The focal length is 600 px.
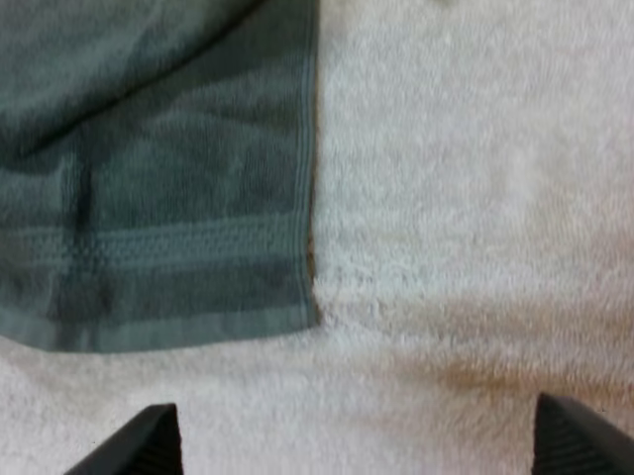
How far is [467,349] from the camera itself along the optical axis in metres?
0.306

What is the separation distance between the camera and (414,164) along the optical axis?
1.080 ft

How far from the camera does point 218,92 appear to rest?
364mm

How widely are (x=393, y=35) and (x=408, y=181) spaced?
87mm

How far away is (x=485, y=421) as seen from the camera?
299mm

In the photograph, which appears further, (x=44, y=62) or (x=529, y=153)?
(x=44, y=62)

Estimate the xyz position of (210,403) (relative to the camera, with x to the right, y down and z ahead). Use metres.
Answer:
(-0.063, 0.087, 0.338)

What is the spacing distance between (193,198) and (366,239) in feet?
0.353

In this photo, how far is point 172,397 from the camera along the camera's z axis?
0.344 meters

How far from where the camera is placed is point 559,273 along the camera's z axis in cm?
30.1

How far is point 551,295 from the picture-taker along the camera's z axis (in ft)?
0.984

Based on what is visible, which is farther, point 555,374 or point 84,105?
point 84,105

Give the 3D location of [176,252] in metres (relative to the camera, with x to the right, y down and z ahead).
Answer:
(-0.087, 0.003, 0.357)

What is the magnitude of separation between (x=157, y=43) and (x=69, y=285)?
0.159 m

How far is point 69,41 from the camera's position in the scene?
0.405 meters

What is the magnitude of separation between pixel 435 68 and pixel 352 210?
91 millimetres

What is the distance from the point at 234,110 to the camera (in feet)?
1.183

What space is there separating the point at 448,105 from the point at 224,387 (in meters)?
0.199

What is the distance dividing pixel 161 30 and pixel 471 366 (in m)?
0.274

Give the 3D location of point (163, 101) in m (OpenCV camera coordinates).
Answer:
(-0.099, -0.090, 0.376)
